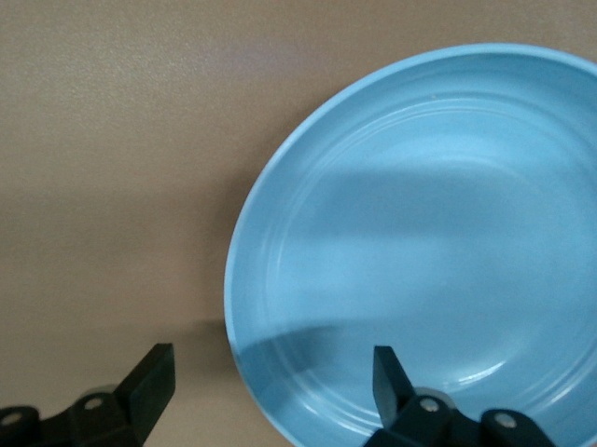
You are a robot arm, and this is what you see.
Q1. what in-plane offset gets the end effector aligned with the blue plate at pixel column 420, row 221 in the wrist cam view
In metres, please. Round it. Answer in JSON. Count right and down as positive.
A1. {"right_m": 0.06, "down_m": -0.06}

